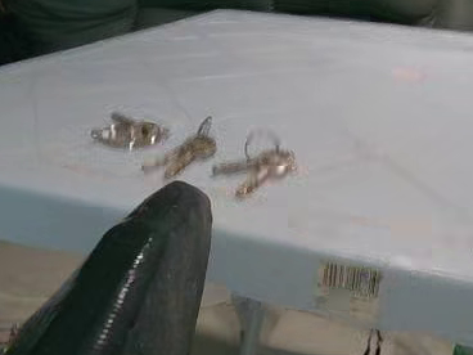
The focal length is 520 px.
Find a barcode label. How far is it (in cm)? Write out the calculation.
Position in the image: (355, 279)
Edge pixels: (321, 276), (378, 285)
Size in pixels = √((378 − 321)² + (285 − 276)²) = 58 px
Physical size ≈ 2.8 cm
Distance = focal length × physical size / size in pixels = 520 × 2.8 / 58 = 25.1 cm
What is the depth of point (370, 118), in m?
0.426
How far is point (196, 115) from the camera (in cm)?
40.5
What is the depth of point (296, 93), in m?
0.487
